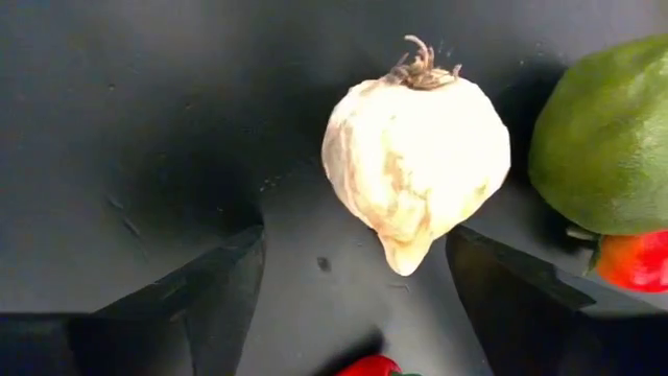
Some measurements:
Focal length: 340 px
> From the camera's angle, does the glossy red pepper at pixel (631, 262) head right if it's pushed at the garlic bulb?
no
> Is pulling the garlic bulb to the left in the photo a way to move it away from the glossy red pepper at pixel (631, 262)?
yes
